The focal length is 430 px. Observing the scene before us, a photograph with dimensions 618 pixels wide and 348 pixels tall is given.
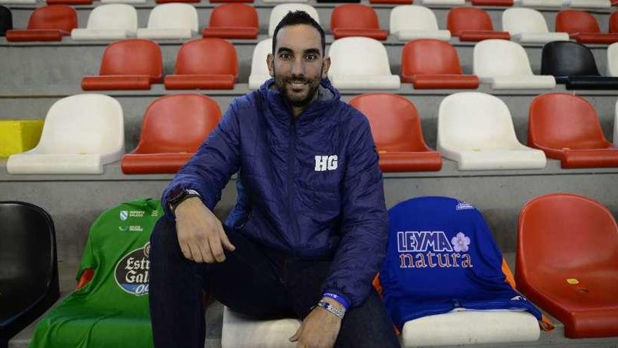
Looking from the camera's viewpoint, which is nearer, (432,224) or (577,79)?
(432,224)

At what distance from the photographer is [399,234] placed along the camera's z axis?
113cm

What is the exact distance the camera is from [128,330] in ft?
3.07

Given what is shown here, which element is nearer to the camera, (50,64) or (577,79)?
(577,79)

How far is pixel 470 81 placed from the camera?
1938 mm

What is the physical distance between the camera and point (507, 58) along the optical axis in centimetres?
229

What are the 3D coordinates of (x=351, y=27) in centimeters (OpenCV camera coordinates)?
(29, -100, 294)

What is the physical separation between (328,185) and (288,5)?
221cm

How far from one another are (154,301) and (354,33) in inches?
87.7

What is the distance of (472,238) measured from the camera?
3.74 ft

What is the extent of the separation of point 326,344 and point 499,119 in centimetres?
136

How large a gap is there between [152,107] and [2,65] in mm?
1383

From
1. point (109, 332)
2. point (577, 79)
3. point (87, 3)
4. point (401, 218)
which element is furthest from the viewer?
point (87, 3)

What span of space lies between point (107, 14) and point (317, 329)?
2.87 m

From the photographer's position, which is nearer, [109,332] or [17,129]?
[109,332]

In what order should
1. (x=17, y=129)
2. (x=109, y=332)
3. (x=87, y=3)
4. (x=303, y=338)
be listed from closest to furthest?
1. (x=303, y=338)
2. (x=109, y=332)
3. (x=17, y=129)
4. (x=87, y=3)

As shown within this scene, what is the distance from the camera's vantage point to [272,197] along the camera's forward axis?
0.91 m

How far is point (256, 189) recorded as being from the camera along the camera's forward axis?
92cm

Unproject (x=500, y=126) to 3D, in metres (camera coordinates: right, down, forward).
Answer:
(0.77, -0.19, 1.73)

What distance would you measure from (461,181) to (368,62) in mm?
915

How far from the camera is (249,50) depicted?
8.29 feet

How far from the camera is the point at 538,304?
3.52 ft

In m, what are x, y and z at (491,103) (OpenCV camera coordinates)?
(0.75, -0.29, 1.75)
